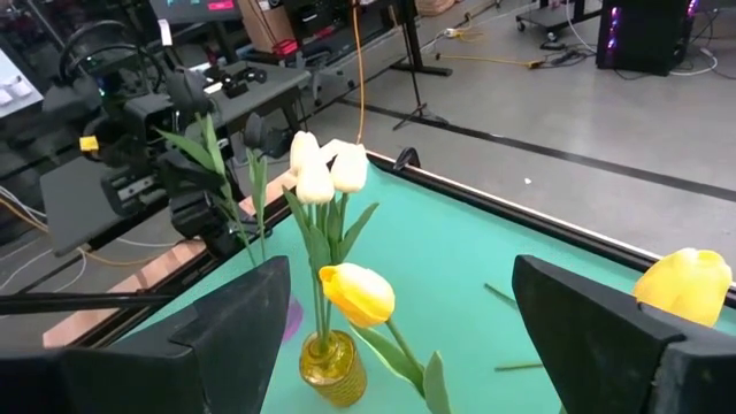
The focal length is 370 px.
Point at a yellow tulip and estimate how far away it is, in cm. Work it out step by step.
Position in the image: (359, 291)
Opposite edges: (332, 265), (386, 319)
Apparent size = sqrt((386 - 332)^2 + (319 - 265)^2) = 76 px
Physical size: about 4.4 cm
Depth = focal length * physical size / apparent size = 370 * 4.4 / 76 = 21.4 cm
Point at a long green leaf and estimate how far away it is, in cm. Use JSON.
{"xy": [392, 357], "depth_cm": 25.0}
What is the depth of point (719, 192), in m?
1.661
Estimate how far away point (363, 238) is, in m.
0.709
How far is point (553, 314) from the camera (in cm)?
8.7
